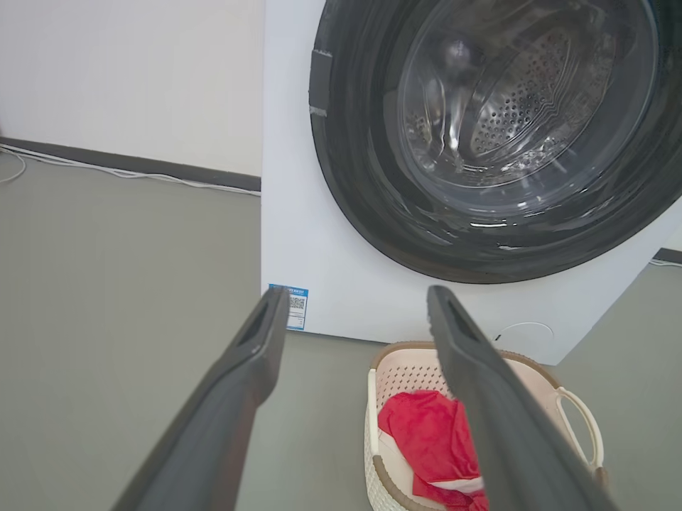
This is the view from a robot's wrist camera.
farther one between the point at (234, 228) and the point at (525, 171) ... point at (234, 228)
the point at (72, 421) z-depth (centimetres) ... 51.0
farther object (the point at (349, 78) | the point at (439, 471)) ... point at (439, 471)
sensor-to-point at (480, 223) distance (centimetres) ... 49.8
the point at (20, 308) z-depth (centimetres) ... 65.2
